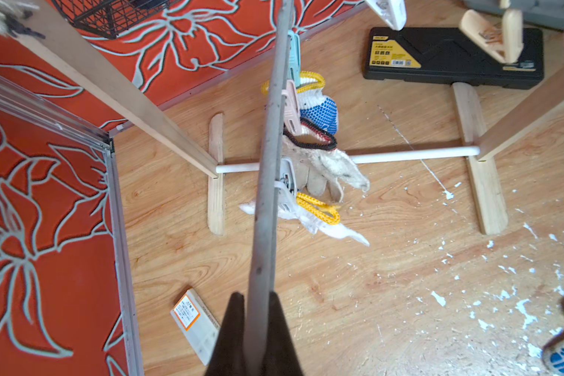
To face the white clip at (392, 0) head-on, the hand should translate 12 centimeters to the right and 11 centimeters up.
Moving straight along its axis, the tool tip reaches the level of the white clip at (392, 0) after 19 centimeters.
